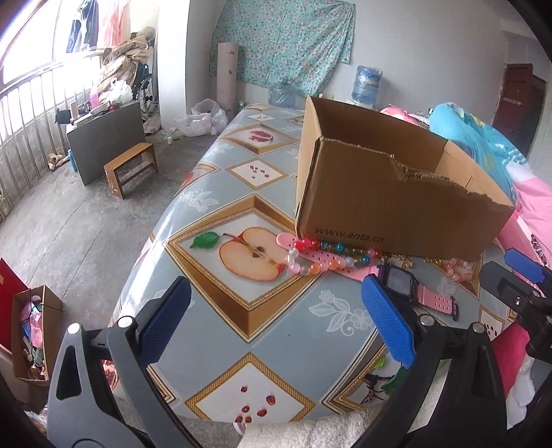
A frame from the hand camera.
Q: Quick one: depth of the spot at column 248, row 305?
(A) 32.8 cm (B) 64.4 cm (C) 16.7 cm
A: (C) 16.7 cm
Q: For this image, determine the depth of the spot at column 153, row 89.
(A) 289.5 cm (B) 79.4 cm (C) 41.6 cm (D) 151.6 cm
A: (D) 151.6 cm
Q: Compare the spot at column 251, row 87 with the spot at column 232, row 195: which one is closer to the camera?
(A) the spot at column 232, row 195 (B) the spot at column 251, row 87
A: (A) the spot at column 232, row 195
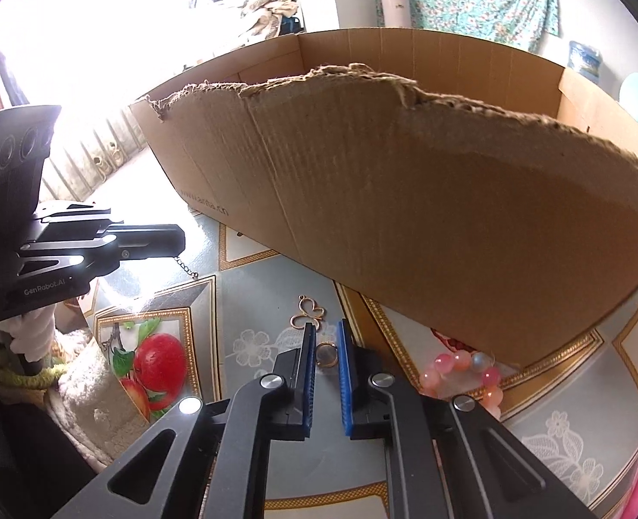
Q: Quick one: depth of the spot at column 157, row 251?
(A) 14.0 cm (B) 26.6 cm
A: (A) 14.0 cm
Q: For this image, determine the depth of the spot at column 363, row 178.
(A) 4.8 cm (B) 3.0 cm (C) 7.7 cm
A: (C) 7.7 cm
Q: Compare the spot at column 457, row 198 with the spot at column 412, row 252: which one is closer to the camera?
(A) the spot at column 412, row 252 (B) the spot at column 457, row 198
A: (B) the spot at column 457, row 198
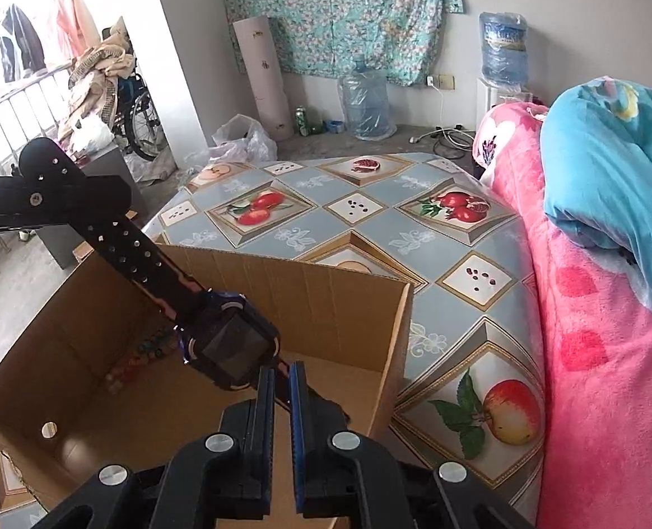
Q: Quick one: depth of the spot at column 317, row 285?
(A) 23.9 cm (B) 16.1 cm
A: (A) 23.9 cm
Q: For this image, determine the depth of the spot at column 295, row 99.
(A) 139.8 cm (B) 201.4 cm
A: (B) 201.4 cm
Q: Compare the spot at column 231, row 73 with the spot at column 237, row 421: which one is closer to the camera?
(A) the spot at column 237, row 421 (B) the spot at column 231, row 73
A: (A) the spot at column 237, row 421
